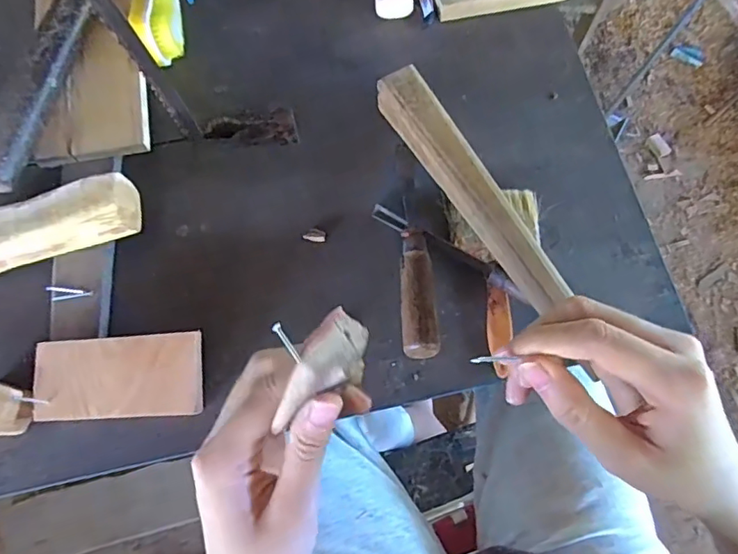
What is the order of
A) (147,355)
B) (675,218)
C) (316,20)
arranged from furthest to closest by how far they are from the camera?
1. (675,218)
2. (316,20)
3. (147,355)

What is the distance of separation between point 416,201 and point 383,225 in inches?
1.77

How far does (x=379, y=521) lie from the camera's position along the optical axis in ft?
1.591

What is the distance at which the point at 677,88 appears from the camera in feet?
5.119

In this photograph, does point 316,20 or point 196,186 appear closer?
point 196,186

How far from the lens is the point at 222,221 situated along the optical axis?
21.80 inches

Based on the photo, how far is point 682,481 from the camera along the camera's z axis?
8.74 inches

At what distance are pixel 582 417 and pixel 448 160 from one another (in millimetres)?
331

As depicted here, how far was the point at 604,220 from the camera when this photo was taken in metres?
0.543

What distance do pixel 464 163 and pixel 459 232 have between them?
2.78 inches

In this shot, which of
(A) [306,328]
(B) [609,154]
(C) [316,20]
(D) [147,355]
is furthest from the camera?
(C) [316,20]

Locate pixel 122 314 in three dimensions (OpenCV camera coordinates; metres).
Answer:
(-0.227, 0.034, 0.509)

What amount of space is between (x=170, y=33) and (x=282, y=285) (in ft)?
0.991

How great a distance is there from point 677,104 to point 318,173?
1454 mm

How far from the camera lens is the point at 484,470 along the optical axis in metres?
0.546

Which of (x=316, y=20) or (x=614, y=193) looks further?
(x=316, y=20)

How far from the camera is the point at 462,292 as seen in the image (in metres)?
0.509

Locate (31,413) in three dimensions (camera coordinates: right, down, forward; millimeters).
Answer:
(-284, 116, 470)

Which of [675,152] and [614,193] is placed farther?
[675,152]

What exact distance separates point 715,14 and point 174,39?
1.741m

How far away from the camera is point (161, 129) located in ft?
1.906

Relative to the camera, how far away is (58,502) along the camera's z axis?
1.123m

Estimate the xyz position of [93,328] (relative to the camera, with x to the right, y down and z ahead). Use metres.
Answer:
(-0.247, 0.046, 0.497)
